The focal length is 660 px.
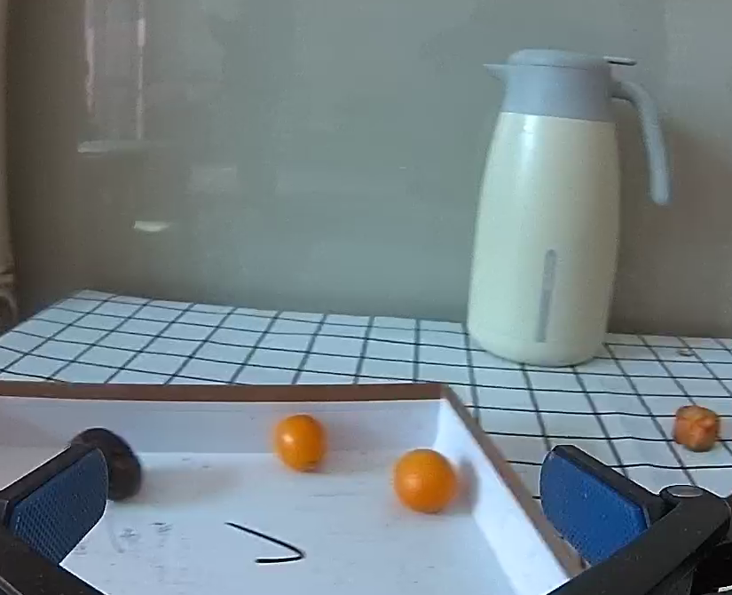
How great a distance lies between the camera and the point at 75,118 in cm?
69.2

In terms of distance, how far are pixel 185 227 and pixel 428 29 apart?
337mm

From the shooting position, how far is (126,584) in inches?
10.81

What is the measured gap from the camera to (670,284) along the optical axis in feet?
2.223

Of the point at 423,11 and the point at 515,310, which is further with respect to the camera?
the point at 423,11

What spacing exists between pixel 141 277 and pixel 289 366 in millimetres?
275

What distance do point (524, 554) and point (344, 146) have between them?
1.599 feet

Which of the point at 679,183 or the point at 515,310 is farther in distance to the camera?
the point at 679,183

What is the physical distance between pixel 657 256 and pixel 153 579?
59.7 cm

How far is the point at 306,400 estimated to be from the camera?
1.324ft

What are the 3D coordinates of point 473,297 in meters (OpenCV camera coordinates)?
(0.100, 0.000, 0.614)

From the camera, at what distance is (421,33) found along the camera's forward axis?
0.640 meters

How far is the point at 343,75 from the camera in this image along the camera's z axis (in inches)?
25.91

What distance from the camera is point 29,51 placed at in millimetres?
676

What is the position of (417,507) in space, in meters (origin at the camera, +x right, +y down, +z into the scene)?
(0.029, 0.114, 0.348)

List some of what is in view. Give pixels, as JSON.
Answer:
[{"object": "dark round fruit", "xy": [114, 459]}]

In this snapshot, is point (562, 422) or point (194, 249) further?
point (194, 249)

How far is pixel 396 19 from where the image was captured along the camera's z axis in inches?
25.18
